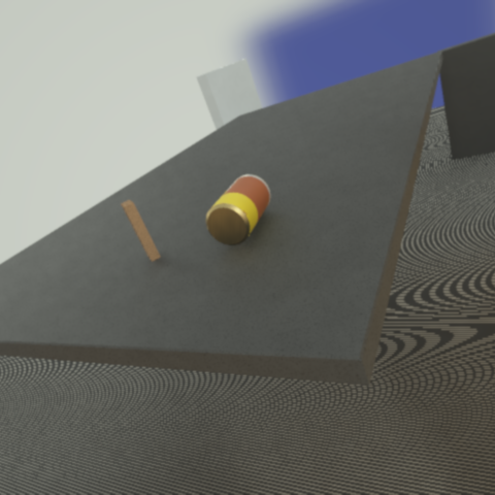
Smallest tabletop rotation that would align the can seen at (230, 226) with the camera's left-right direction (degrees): 71
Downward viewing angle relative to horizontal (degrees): 23
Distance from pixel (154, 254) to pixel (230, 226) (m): 0.15
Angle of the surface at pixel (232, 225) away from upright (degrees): 0
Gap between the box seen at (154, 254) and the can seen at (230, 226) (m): 0.11
